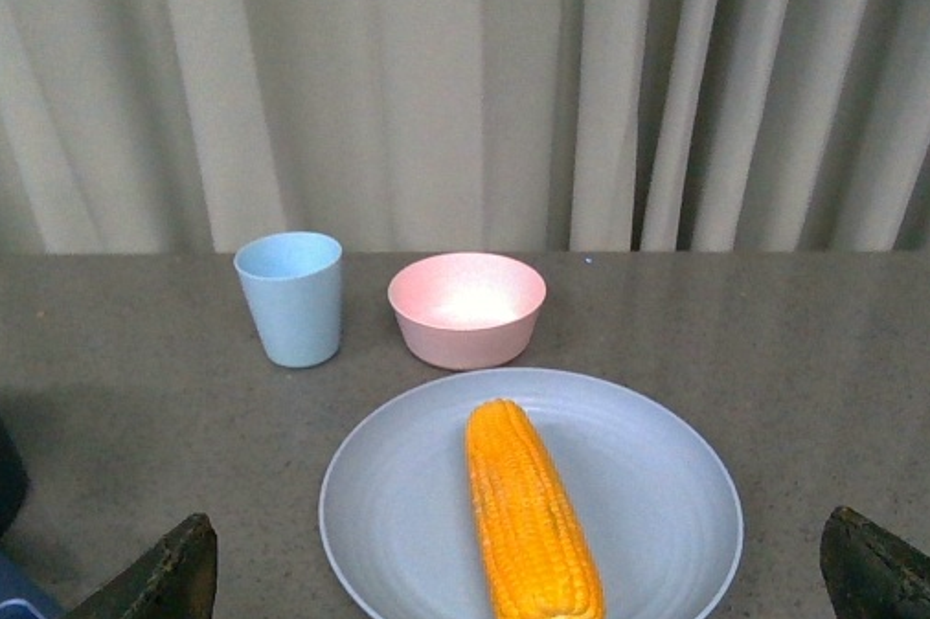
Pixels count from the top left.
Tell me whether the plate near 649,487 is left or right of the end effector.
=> right
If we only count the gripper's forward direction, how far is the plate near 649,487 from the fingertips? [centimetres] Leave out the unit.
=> 25.6
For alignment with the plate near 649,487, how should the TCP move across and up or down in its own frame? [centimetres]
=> right: 10.3, then down: 20.3
